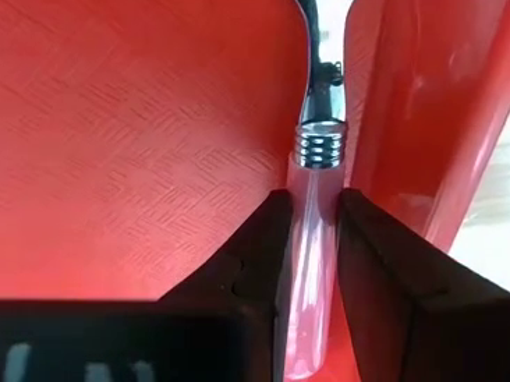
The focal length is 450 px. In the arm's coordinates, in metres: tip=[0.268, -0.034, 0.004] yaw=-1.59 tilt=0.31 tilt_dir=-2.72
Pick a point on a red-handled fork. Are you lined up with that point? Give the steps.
Red-handled fork: at (321, 46)
Going straight down, the gripper lands at: (310, 212)
Offset right in the image ~ 0.002 m
Offset up in the image ~ 0.040 m
Image right, in the arm's axes = (cos(yaw), sin(yaw)) = (cos(-1.59), sin(-1.59)) = (-0.019, -1.000)
Image up, in the arm's axes = (-sin(yaw), cos(yaw)) = (1.000, -0.019)
Move = offset right * image right + offset up * image up = 0.002 * (-0.019, -1.000) + 0.040 * (1.000, -0.019) = (0.040, -0.003) m
Target = tip + move = (0.268, -0.034) + (0.040, -0.003) = (0.308, -0.037) m
Distance to move = sqrt(0.040**2 + (-0.003)**2) = 0.040 m
Lined up (within 0.02 m)? 0.040 >= 0.02, so no
